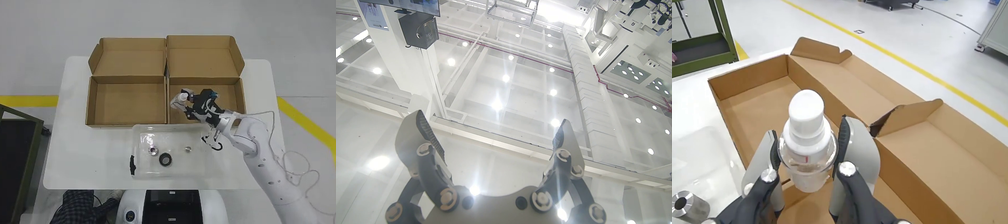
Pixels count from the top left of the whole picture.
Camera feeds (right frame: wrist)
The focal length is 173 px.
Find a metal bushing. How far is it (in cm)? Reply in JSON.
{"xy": [687, 206], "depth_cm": 23.4}
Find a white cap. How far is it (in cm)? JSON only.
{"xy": [806, 110], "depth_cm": 8.0}
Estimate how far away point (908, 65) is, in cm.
162.5
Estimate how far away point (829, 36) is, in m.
2.04
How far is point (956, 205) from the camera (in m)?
0.22
